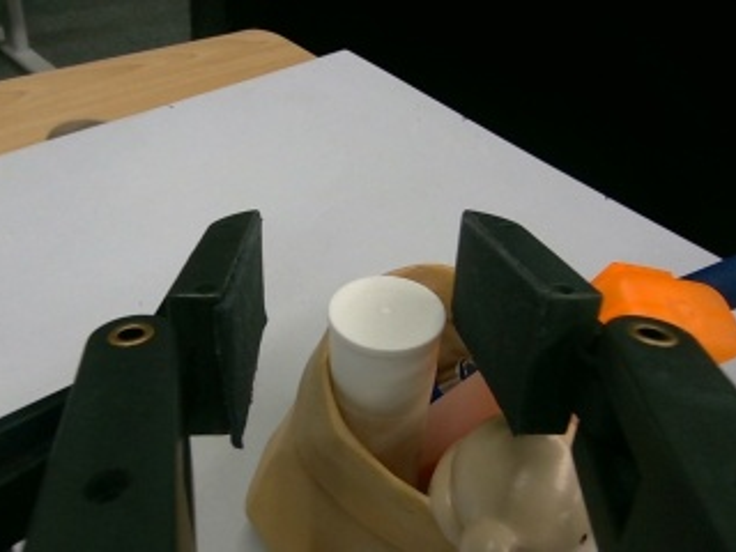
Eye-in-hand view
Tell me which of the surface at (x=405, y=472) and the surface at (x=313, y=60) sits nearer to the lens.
surface at (x=405, y=472)
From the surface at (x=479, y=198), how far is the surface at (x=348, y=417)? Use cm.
25.3
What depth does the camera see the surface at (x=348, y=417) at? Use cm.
11.0
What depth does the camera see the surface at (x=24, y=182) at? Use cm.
22.7
